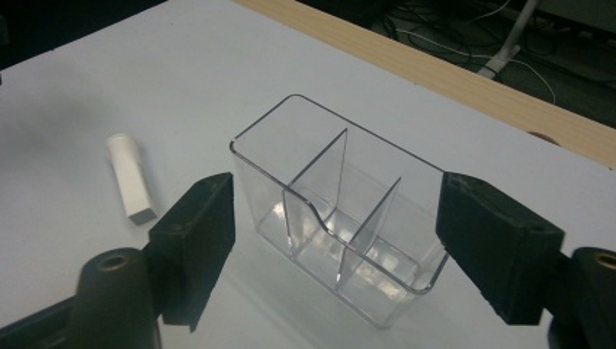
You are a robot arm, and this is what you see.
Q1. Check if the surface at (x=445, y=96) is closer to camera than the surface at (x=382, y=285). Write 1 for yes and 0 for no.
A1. 0

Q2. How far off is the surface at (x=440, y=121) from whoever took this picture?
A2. 0.329 m

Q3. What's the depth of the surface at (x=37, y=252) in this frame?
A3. 0.247 m

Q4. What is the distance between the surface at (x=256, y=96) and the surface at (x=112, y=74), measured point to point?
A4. 0.185 m

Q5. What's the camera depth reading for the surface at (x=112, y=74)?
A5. 0.382 m

